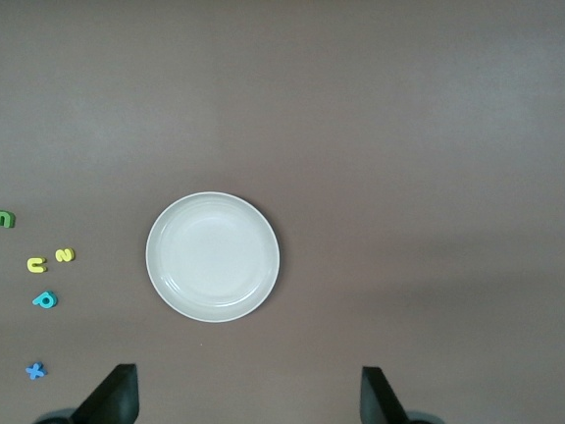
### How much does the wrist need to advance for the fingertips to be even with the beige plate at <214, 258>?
0.420 meters

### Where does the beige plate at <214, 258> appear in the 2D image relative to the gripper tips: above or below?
Above

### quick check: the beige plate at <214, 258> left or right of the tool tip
Left

